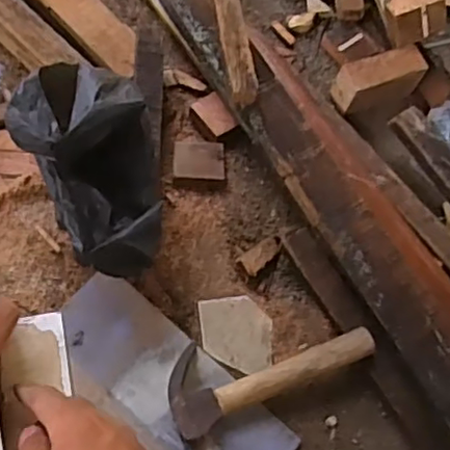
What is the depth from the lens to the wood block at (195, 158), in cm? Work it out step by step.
Edges: (172, 161), (224, 161)
Actual size across the line of sight: about 6.2 cm
Size in the image = 224 - 172 = 52 px
Focal length: about 640 px
Distance from the camera = focal length * actual size / size in the image = 640 * 6.2 / 52 = 76.3 cm
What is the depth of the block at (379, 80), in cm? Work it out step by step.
Edges: (331, 96), (428, 67)
Actual size across the line of sight: about 12.3 cm
Size in the image = sqrt((428 - 331)^2 + (96 - 67)^2) = 101 px
Distance from the camera = focal length * actual size / size in the image = 640 * 12.3 / 101 = 77.9 cm
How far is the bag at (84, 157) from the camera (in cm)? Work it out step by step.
Edges: (44, 66), (152, 264)
Actual size across the line of sight: about 22.9 cm
Size in the image = sqrt((152 - 44)^2 + (264 - 66)^2) = 226 px
Distance from the camera = focal length * actual size / size in the image = 640 * 22.9 / 226 = 64.8 cm
